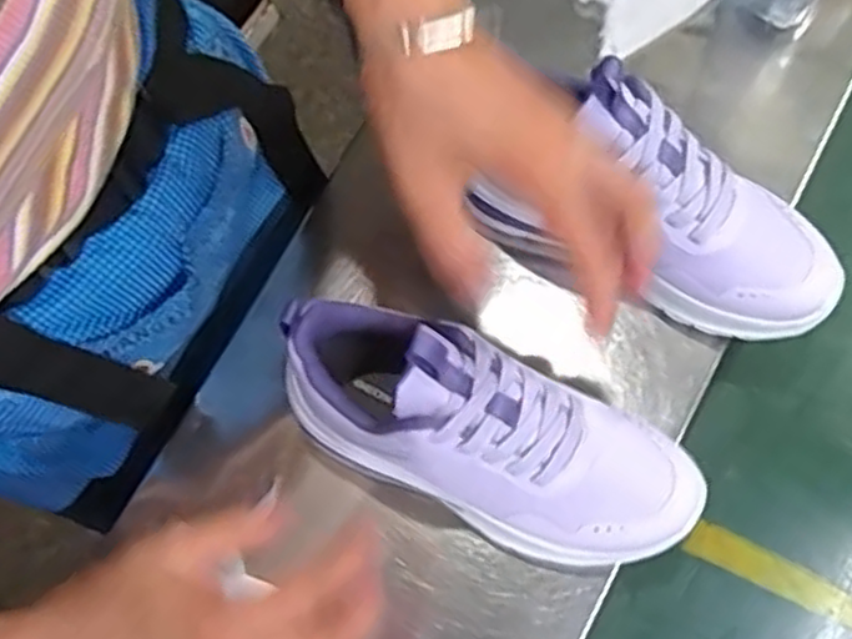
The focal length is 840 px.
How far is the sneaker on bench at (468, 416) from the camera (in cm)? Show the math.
Edges: (283, 319), (688, 537)
Real span ≈ 22.9 cm
Apparent span = √((688 − 283)² + (537 − 319)²) = 460 px
Depth = focal length × real span ÷ apparent span = 840 × 22.9 ÷ 460 = 41.8 cm
